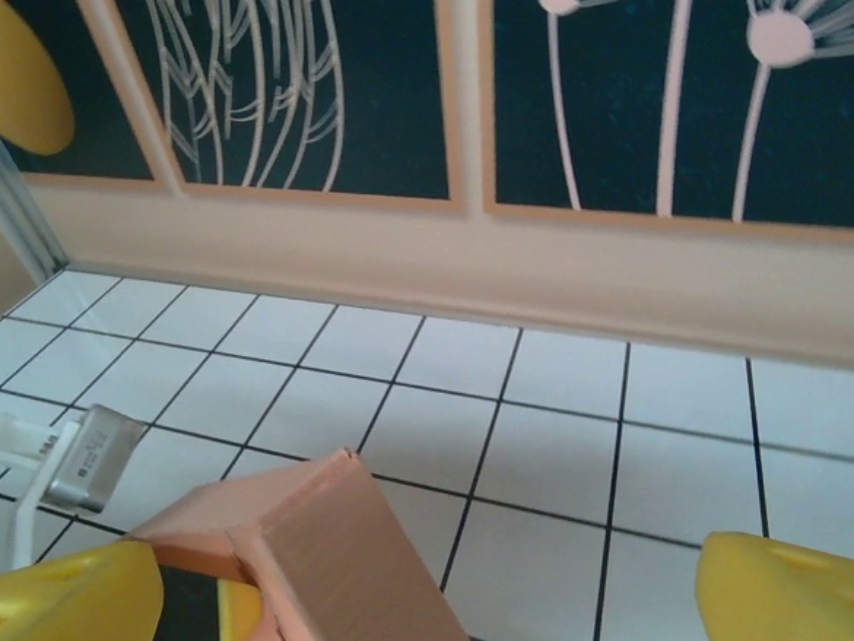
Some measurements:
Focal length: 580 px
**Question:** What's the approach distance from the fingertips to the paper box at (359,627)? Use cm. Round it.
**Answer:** 4 centimetres

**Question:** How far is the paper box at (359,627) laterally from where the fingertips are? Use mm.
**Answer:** Left: 17 millimetres

